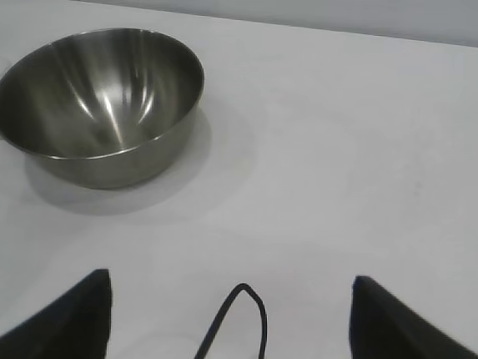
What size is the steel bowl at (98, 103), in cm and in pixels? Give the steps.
Real size ≈ 20.3 cm
Edge pixels: (2, 78), (192, 128)
Size in pixels = √((192 - 2)² + (128 - 78)²) = 196 px
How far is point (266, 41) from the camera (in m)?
0.665
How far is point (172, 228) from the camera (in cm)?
43.1
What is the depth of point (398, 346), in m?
0.092
